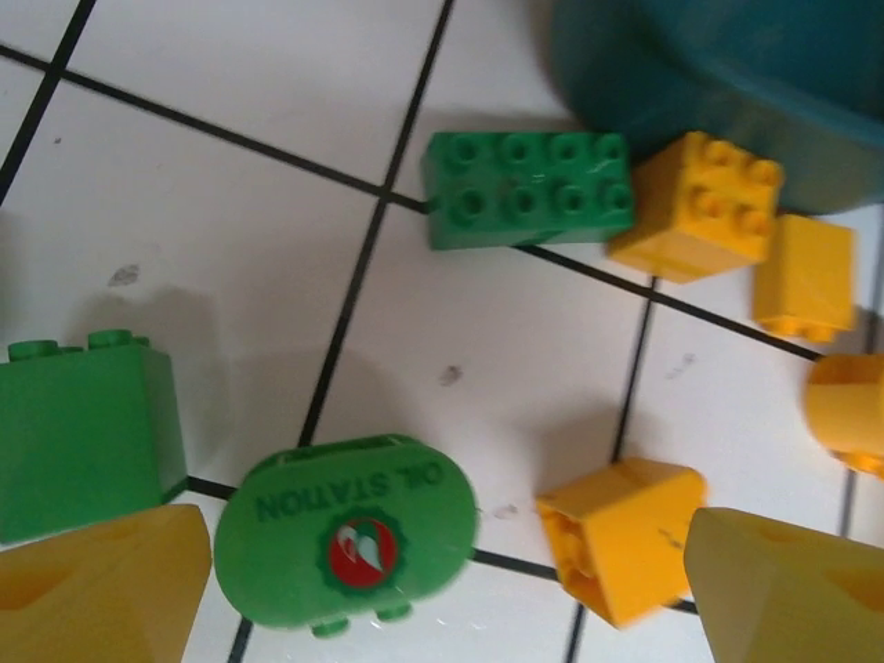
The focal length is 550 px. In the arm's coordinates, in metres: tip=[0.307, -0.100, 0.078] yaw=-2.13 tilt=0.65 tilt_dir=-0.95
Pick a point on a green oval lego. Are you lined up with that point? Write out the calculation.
Green oval lego: at (362, 531)
Where the gripper would land, going straight down: (400, 497)
Error right in the picture ≈ -0.010 m
Error up in the picture ≈ -0.007 m
Picture right, in the arm's axes = (cos(yaw), sin(yaw)) = (cos(-2.13), sin(-2.13)) = (-0.531, -0.848)
Picture up, in the arm's axes = (-sin(yaw), cos(yaw)) = (0.848, -0.531)
Move = error right * picture right + error up * picture up = -0.010 * (-0.531, -0.848) + (-0.007) * (0.848, -0.531) = (-0.001, 0.012) m
Target = tip + move = (0.307, -0.100) + (-0.001, 0.012) = (0.306, -0.088) m
Length of the move = sqrt((-0.001)^2 + 0.012^2) = 0.012 m
Lined up (within 0.02 m)? 0.012 < 0.02, so yes
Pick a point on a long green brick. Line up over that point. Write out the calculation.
Long green brick: at (528, 187)
Where the gripper would land, going straight down: (400, 497)
Error right in the picture ≈ 0.039 m
Error up in the picture ≈ 0.086 m
Picture right, in the arm's axes = (cos(yaw), sin(yaw)) = (cos(-2.13), sin(-2.13)) = (-0.531, -0.848)
Picture up, in the arm's axes = (-sin(yaw), cos(yaw)) = (0.848, -0.531)
Move = error right * picture right + error up * picture up = 0.039 * (-0.531, -0.848) + 0.086 * (0.848, -0.531) = (0.052, -0.079) m
Target = tip + move = (0.307, -0.100) + (0.052, -0.079) = (0.359, -0.179) m
Length of the move = sqrt(0.052^2 + (-0.079)^2) = 0.095 m
Lined up already (within 0.02 m)? 0.095 >= 0.02, so no
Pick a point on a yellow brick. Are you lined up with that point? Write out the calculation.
Yellow brick: at (698, 206)
Where the gripper would land, going straight down: (400, 497)
Error right in the picture ≈ 0.083 m
Error up in the picture ≈ 0.078 m
Picture right, in the arm's axes = (cos(yaw), sin(yaw)) = (cos(-2.13), sin(-2.13)) = (-0.531, -0.848)
Picture up, in the arm's axes = (-sin(yaw), cos(yaw)) = (0.848, -0.531)
Move = error right * picture right + error up * picture up = 0.083 * (-0.531, -0.848) + 0.078 * (0.848, -0.531) = (0.022, -0.112) m
Target = tip + move = (0.307, -0.100) + (0.022, -0.112) = (0.329, -0.212) m
Length of the move = sqrt(0.022^2 + (-0.112)^2) = 0.114 m
Lined up (within 0.02 m)? 0.114 >= 0.02, so no
